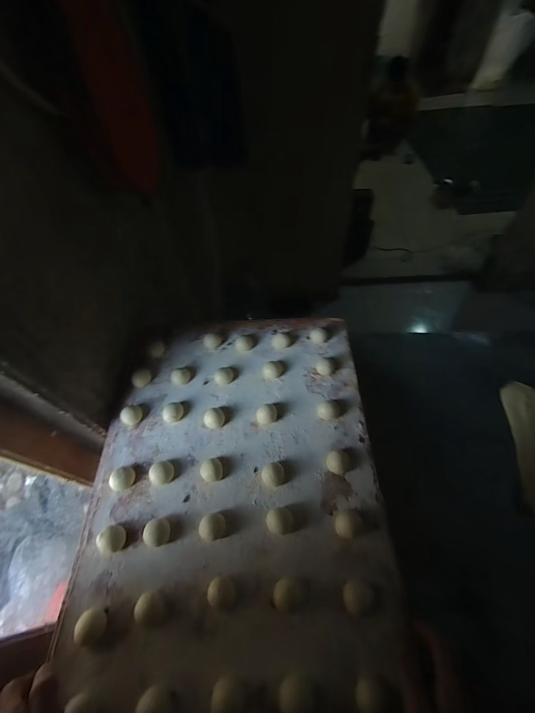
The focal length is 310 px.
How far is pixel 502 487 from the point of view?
23.02 inches

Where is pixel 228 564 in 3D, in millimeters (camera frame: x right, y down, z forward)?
(-52, 277, 414)

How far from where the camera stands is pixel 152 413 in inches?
21.14

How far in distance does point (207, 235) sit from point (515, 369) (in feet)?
3.760

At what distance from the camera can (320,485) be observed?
46.2 cm

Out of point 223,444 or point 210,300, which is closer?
point 223,444

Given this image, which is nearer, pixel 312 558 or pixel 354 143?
pixel 312 558

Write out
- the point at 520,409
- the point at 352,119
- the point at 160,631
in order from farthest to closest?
the point at 352,119
the point at 520,409
the point at 160,631

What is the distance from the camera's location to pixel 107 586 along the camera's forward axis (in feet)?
1.312

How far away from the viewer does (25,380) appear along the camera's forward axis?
38.4 cm

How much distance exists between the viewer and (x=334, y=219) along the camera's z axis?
1.358m

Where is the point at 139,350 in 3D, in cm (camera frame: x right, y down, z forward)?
(-27.3, -1.3, 65.8)

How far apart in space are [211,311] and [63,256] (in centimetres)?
94.0

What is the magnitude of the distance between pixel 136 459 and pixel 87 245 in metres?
0.365

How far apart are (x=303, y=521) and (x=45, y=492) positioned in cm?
156.7

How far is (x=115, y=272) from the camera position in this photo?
0.598 metres

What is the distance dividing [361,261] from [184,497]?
1888 millimetres

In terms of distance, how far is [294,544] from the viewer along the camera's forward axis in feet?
1.383

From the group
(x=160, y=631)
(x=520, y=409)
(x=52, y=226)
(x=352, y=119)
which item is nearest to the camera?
(x=160, y=631)

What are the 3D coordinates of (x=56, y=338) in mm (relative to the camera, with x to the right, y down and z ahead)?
(-298, -26, 437)

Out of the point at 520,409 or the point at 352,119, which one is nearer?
the point at 520,409

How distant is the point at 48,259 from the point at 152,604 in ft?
1.545

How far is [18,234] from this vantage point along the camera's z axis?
14.95 inches
